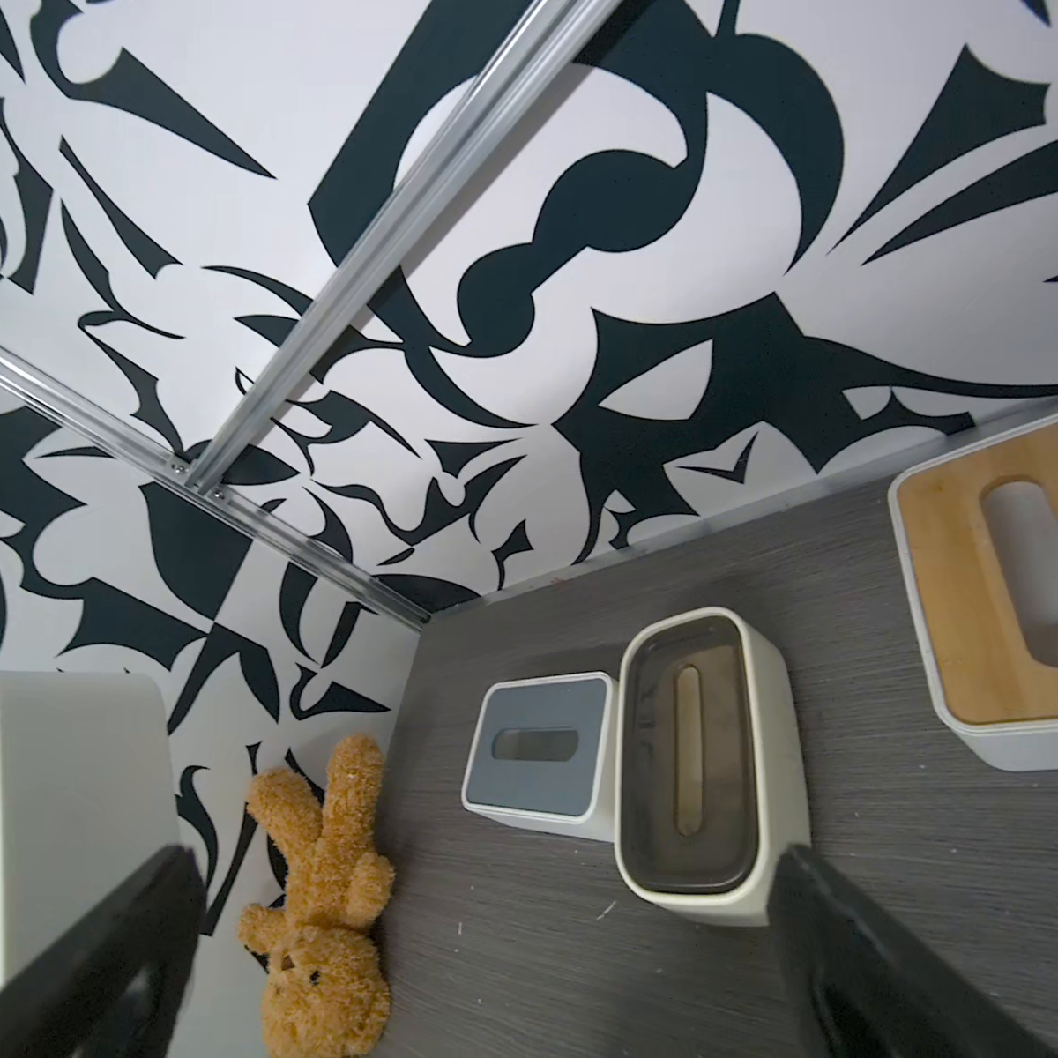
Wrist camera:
### Reading this image like a line of Arabic text, which would you reach first, the plush bunny at pixel 327,994 or the dark lid at pixel 686,780?
the dark lid

### To put the plush bunny at pixel 327,994 dead centre, is aiming the camera a bit more to the right the correct fix?
no

